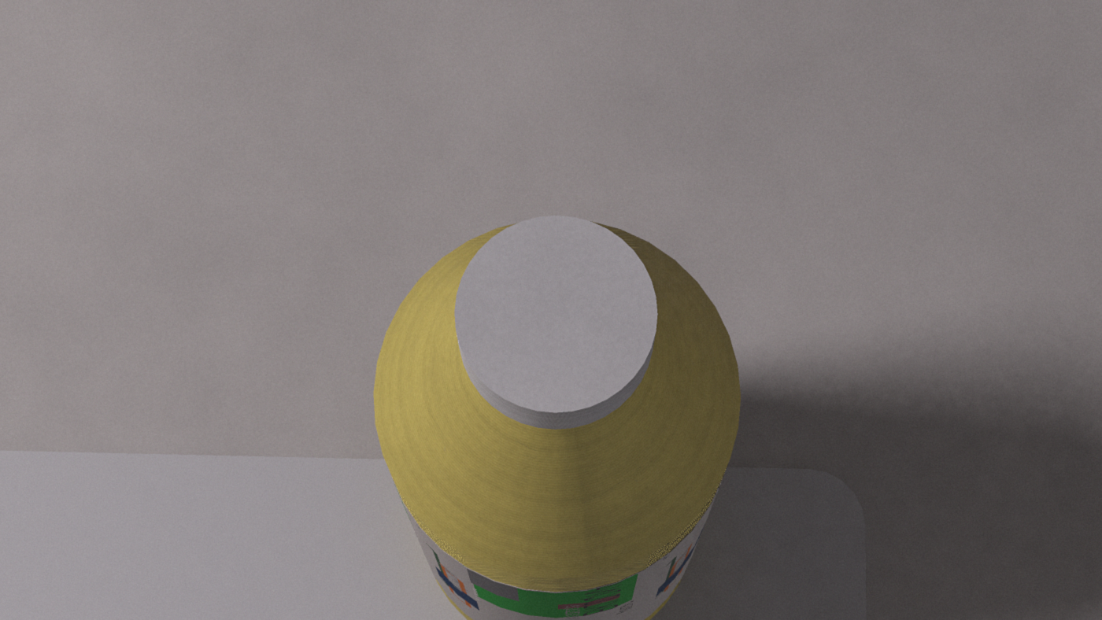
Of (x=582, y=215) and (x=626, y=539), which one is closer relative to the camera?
(x=626, y=539)

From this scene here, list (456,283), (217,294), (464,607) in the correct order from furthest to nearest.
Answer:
1. (217,294)
2. (464,607)
3. (456,283)

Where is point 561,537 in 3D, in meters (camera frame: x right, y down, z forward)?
(0.002, 0.038, 0.384)

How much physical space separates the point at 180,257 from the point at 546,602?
163mm

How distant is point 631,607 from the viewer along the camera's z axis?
0.468m

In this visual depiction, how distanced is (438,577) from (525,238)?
0.523 ft

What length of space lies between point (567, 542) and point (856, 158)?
198mm

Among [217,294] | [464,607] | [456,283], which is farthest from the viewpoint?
[217,294]

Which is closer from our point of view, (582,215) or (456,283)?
(456,283)

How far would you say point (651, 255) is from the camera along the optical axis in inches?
15.73

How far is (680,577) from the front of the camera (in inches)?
19.86

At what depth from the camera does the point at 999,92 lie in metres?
0.558

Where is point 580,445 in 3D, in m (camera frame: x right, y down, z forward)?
(0.005, 0.021, 0.365)

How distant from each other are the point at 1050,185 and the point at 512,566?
0.708 feet

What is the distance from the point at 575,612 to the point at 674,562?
0.021m

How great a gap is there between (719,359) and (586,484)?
0.037 metres

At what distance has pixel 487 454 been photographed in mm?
372

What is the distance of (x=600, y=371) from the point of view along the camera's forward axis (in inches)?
13.44

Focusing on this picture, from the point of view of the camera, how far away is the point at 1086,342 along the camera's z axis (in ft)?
1.783

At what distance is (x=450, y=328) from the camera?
1.228 feet

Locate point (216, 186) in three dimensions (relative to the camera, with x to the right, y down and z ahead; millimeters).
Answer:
(-80, -30, 554)

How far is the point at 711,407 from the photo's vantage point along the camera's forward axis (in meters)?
0.389

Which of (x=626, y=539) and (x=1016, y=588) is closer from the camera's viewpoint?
(x=626, y=539)
